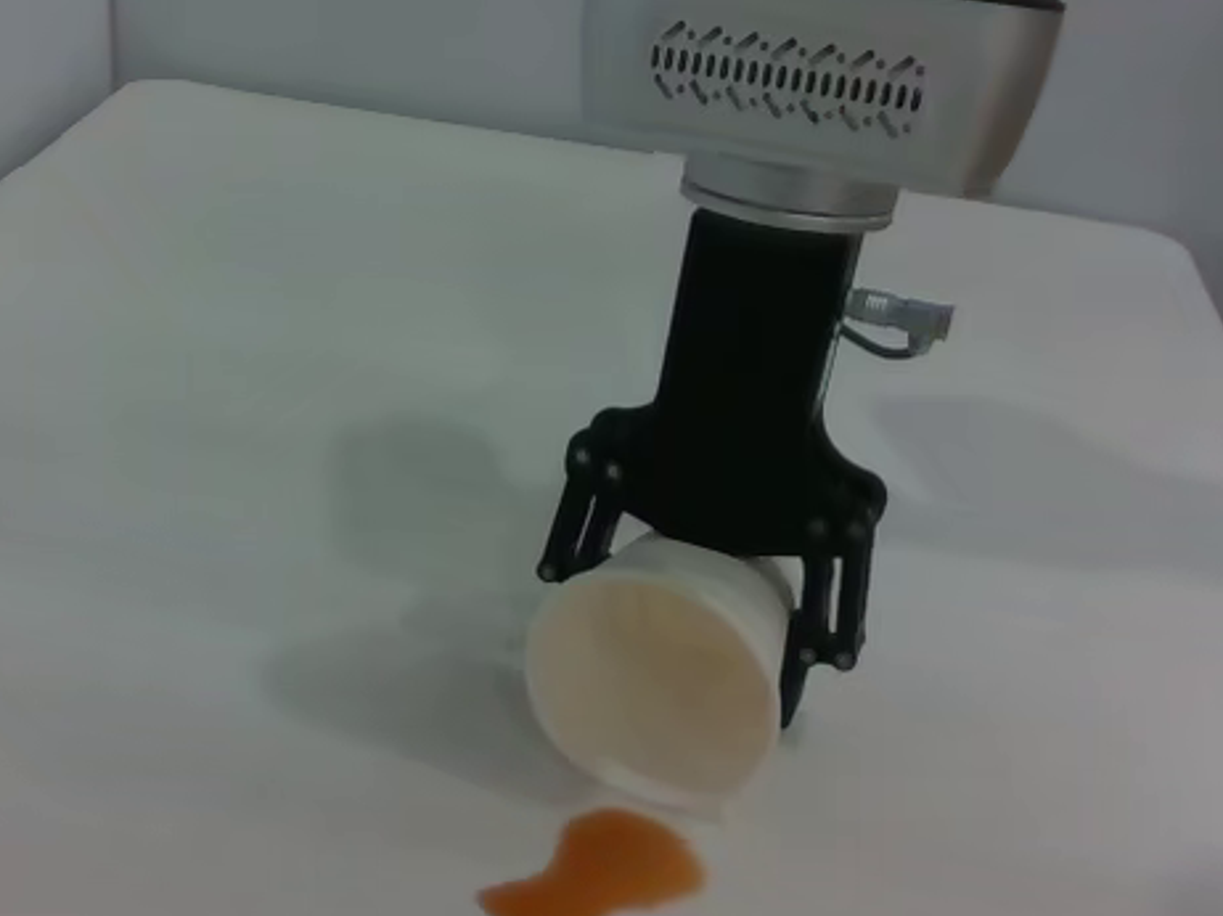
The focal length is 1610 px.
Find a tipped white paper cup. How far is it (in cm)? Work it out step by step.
Position in the image: (663, 676)
Endpoints: (524, 641), (780, 698)
Apparent size = sqrt((780 - 524)^2 + (698 - 641)^2) = 262 px
Real size: about 7.0 cm
Distance from the camera = focal length * real size / apparent size = 1610 * 7.0 / 262 = 43.0 cm
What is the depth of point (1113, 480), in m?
0.628
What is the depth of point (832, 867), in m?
0.437
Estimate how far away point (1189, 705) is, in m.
0.512
